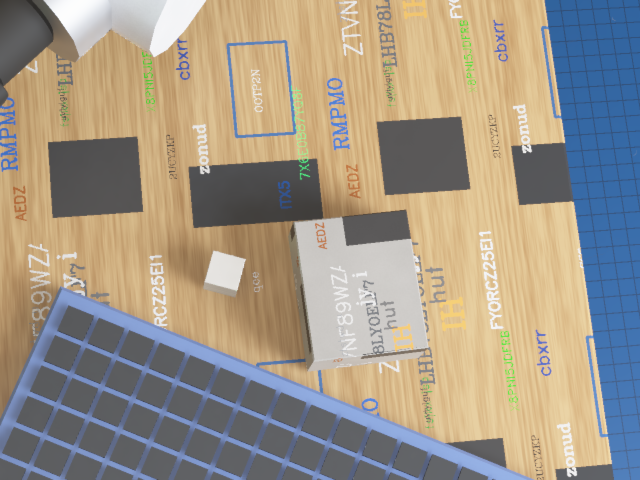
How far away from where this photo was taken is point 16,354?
898mm

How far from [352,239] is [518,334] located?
121 mm

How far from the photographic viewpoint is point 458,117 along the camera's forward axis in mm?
965

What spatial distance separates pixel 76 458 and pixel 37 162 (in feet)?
0.599

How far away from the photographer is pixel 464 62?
975 mm

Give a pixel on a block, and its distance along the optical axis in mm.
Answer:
[224, 273], 903 mm

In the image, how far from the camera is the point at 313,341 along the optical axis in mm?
883

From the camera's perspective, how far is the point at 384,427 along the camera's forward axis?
35.32 inches

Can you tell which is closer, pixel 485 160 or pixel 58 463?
pixel 58 463

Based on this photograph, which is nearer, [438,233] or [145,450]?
[145,450]

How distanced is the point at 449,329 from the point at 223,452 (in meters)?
0.158

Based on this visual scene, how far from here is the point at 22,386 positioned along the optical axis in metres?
0.880

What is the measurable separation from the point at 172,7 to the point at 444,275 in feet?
0.768

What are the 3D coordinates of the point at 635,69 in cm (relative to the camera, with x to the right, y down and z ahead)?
(41.1, -22.2, 200.6)

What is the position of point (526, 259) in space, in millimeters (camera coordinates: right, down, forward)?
(127, 12, 947)

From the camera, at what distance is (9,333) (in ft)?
2.954

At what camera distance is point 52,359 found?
883 mm
